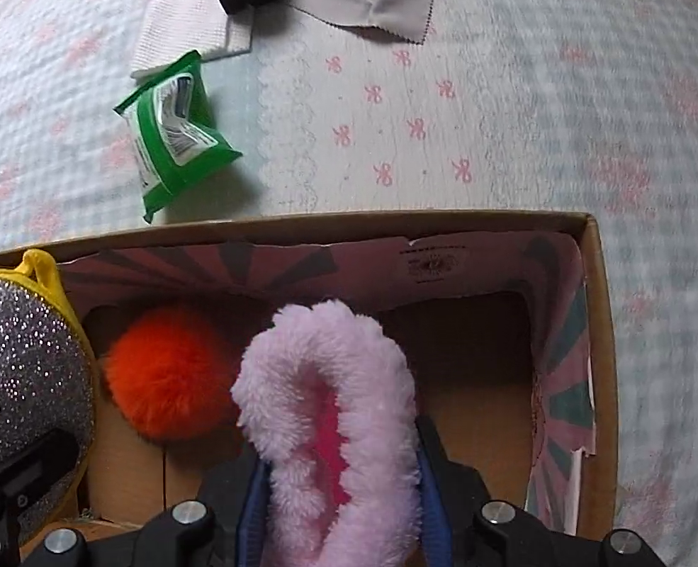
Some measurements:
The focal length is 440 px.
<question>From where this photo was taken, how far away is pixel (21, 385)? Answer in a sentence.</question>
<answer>The z-distance from the camera to pixel (21, 385) is 4.6 in.</answer>
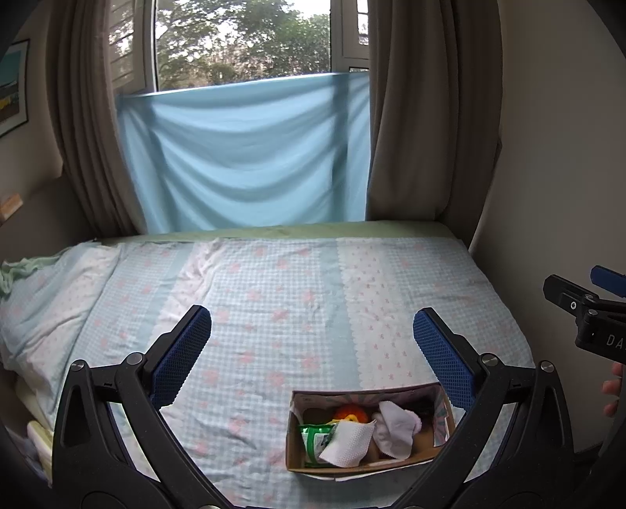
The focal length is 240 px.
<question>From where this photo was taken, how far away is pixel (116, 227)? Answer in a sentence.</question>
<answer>The z-distance from the camera to pixel (116, 227) is 37.9 in.</answer>
